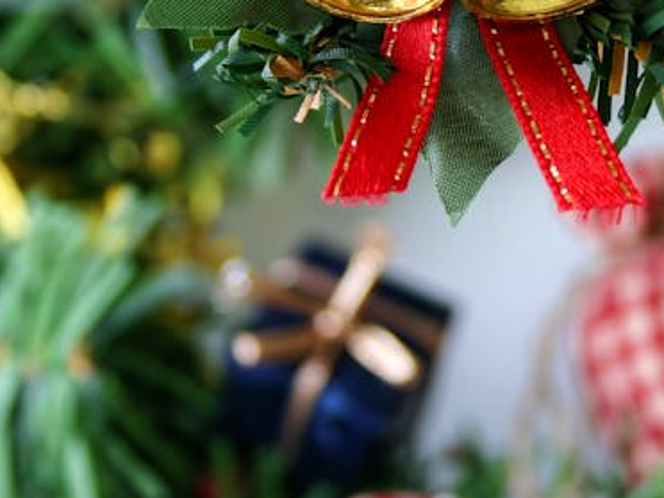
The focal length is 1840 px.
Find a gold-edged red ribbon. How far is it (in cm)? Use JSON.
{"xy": [527, 93], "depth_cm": 21.8}
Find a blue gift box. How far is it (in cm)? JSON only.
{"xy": [348, 386], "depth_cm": 32.1}
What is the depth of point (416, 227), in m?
0.383
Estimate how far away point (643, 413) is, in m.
0.318
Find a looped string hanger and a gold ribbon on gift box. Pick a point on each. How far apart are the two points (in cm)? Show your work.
Looped string hanger: at (572, 495), depth ~ 30.1 cm
Gold ribbon on gift box: at (329, 327), depth ~ 32.4 cm
Gap in the image plane ~ 4.9 cm
Depth gap = 32.4 - 30.1 = 2.3 cm
Straight-line distance = sqrt(gap in the image plane**2 + depth gap**2) = sqrt(4.9**2 + 2.3**2) = 5.4 cm
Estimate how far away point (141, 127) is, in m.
0.339
